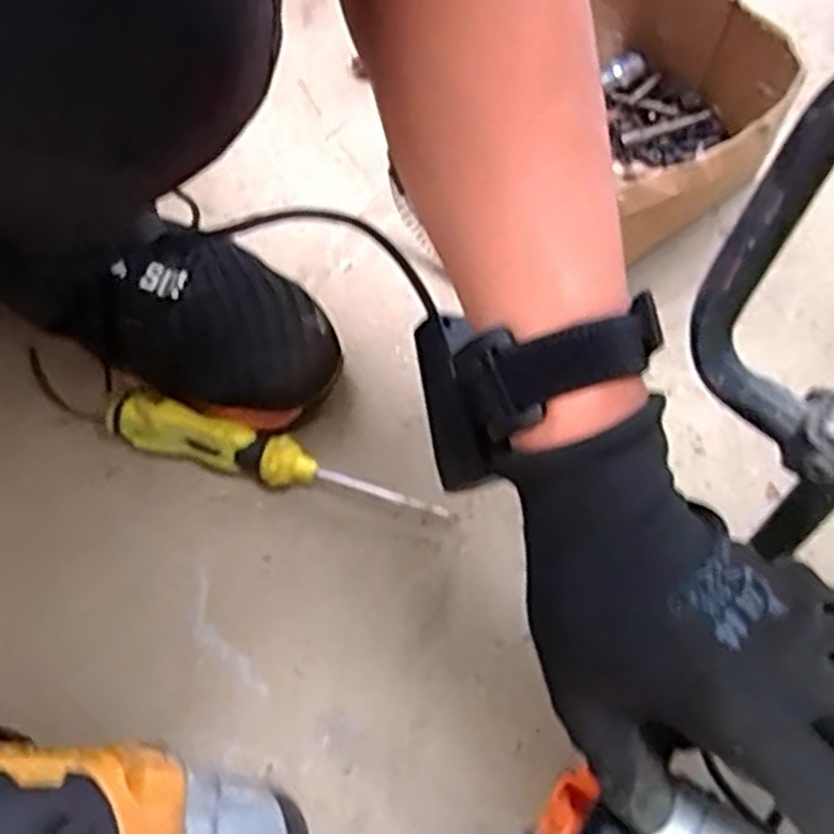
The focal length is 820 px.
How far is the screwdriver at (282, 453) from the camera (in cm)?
47.1
